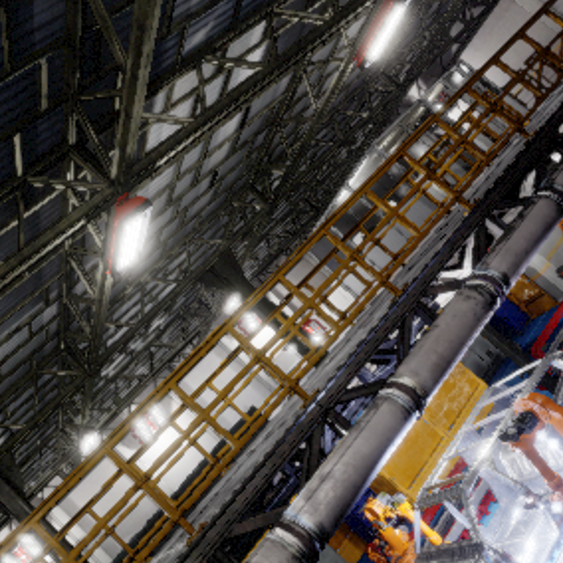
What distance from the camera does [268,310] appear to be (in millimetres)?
17481

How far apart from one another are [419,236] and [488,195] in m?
1.43

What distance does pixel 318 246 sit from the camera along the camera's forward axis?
1526 inches

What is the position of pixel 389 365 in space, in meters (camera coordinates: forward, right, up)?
(9.33, 1.48, -1.25)

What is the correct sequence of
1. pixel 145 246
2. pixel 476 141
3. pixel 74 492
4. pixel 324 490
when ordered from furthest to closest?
pixel 74 492, pixel 476 141, pixel 145 246, pixel 324 490

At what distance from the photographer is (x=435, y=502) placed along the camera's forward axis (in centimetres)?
934

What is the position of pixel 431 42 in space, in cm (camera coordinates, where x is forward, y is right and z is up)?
(2209, 463, 760)

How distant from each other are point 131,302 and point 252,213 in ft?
22.4

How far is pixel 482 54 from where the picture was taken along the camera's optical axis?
29.7 meters

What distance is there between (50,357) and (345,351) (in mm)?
9260

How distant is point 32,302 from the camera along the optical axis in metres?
12.0

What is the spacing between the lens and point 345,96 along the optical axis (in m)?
22.3

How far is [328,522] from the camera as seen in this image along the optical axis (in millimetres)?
6004

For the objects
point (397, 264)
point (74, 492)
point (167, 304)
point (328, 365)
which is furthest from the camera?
point (74, 492)

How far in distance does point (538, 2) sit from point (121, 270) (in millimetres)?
23371

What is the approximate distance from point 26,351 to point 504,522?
10093 mm

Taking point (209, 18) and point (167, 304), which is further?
point (167, 304)

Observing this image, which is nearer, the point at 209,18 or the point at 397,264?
the point at 397,264

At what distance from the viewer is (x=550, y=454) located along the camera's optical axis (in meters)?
10.1

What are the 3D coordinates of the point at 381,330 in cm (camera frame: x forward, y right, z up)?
(795, 116, -63)

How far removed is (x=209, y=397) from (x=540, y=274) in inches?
699

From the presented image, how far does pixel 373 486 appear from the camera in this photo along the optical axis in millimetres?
15914

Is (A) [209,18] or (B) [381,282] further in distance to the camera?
(A) [209,18]
